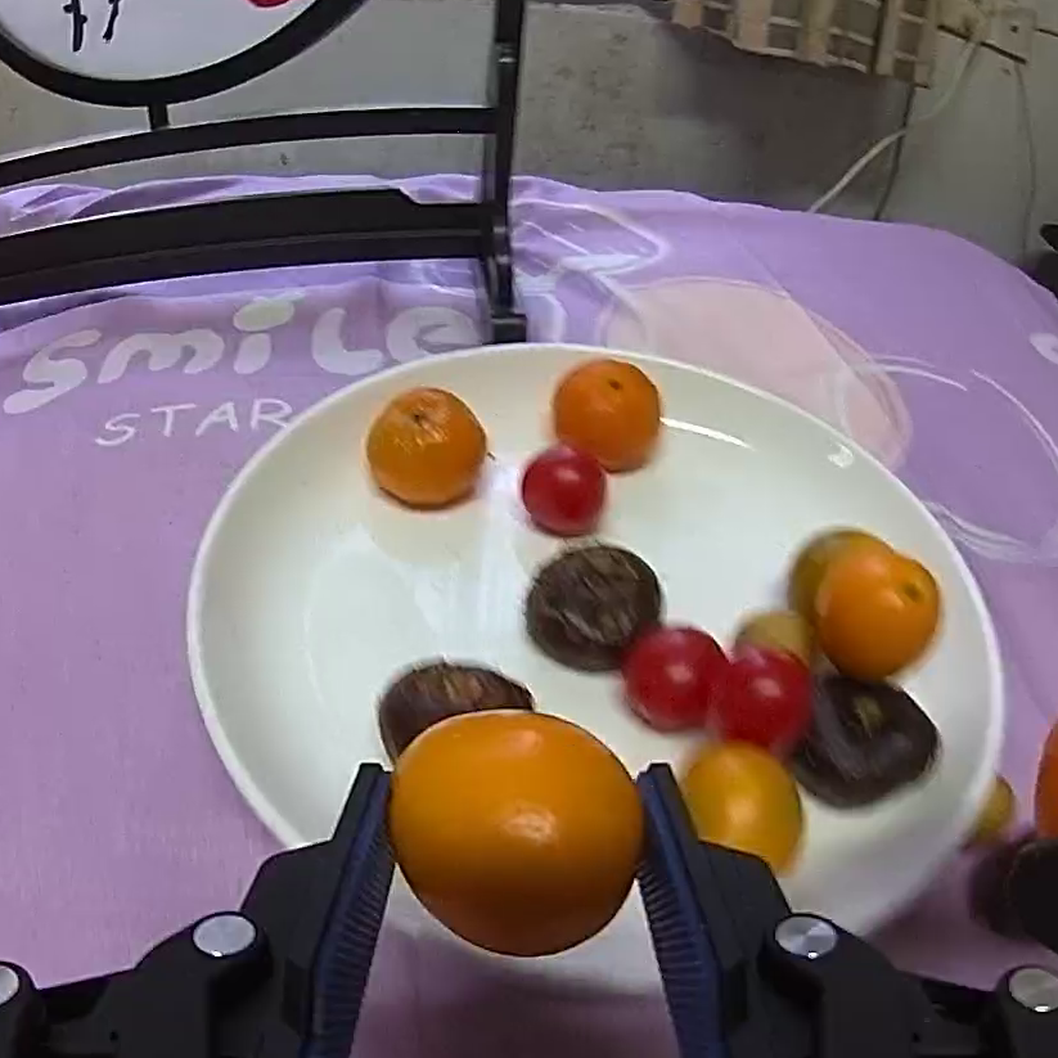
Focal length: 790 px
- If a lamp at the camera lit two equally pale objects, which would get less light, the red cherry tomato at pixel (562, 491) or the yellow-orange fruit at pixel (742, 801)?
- the red cherry tomato
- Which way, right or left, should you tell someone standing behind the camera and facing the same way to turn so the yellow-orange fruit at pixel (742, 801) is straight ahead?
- right
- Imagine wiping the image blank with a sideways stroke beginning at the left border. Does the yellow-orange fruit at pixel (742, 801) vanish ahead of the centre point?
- no
